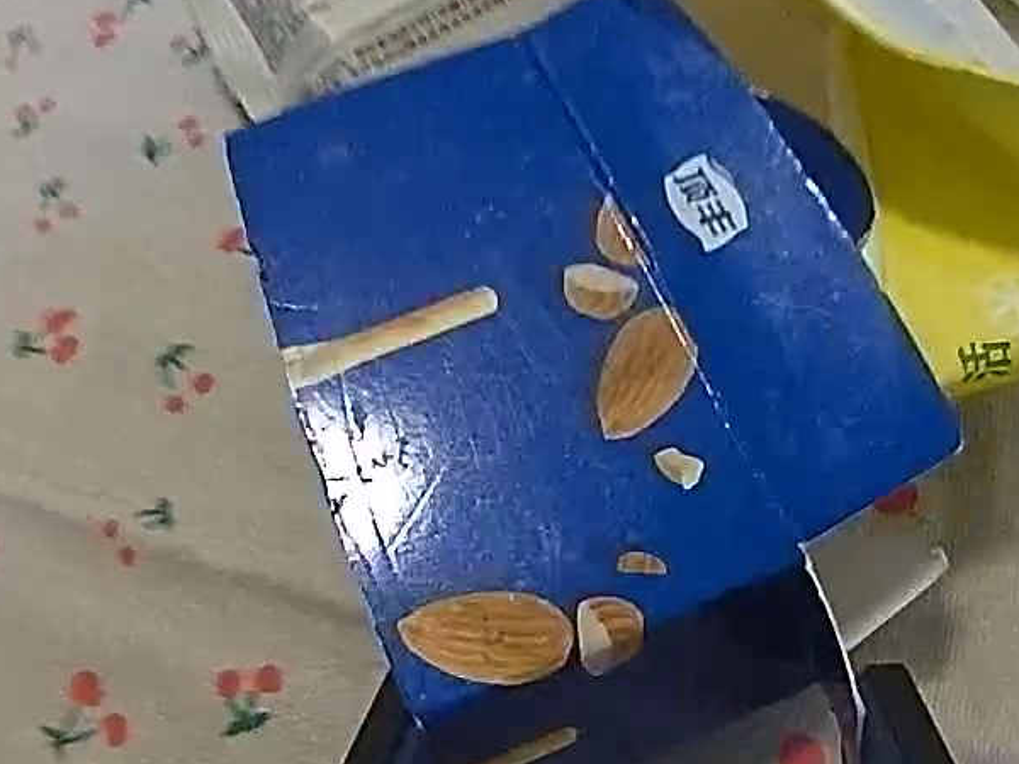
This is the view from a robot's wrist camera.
the blue almond-snack box at (591,347) grip opening:
7 cm
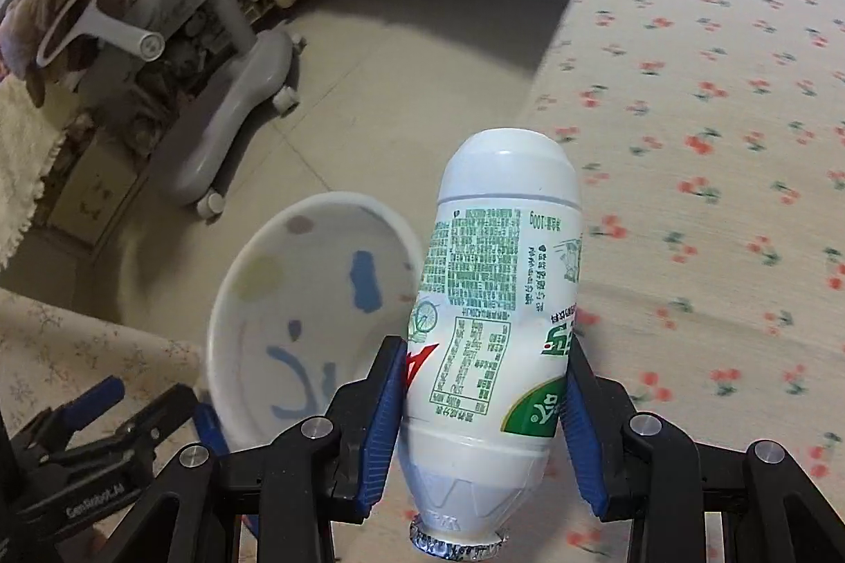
the white bottle at (491,321) grip opening:
4 cm
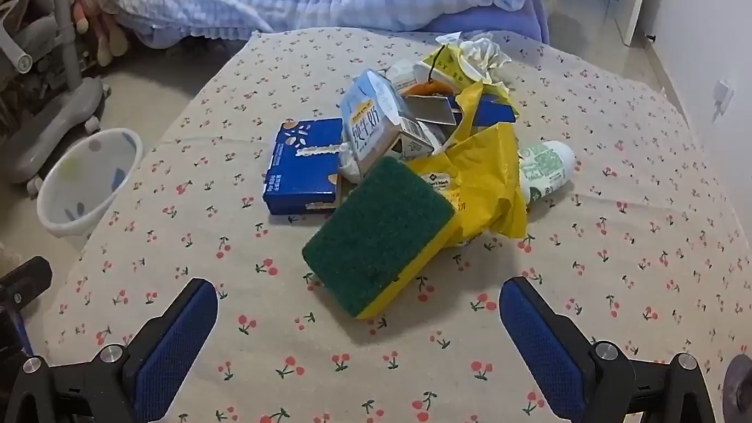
the sponge at (392,223) grip opening:
6 cm
